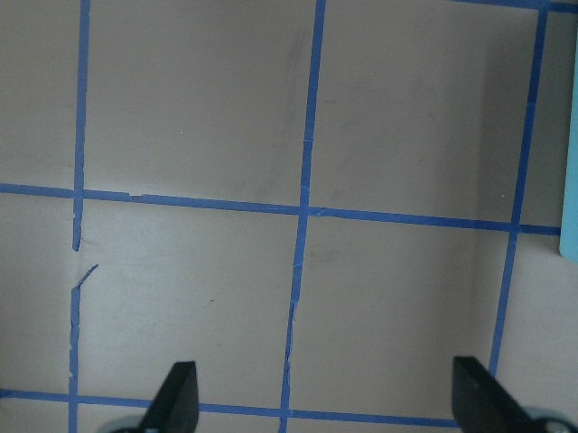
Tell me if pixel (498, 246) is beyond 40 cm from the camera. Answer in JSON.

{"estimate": true}

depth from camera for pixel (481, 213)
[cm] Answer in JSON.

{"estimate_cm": 46.7}

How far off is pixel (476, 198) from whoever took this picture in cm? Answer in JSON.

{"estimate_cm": 46.5}

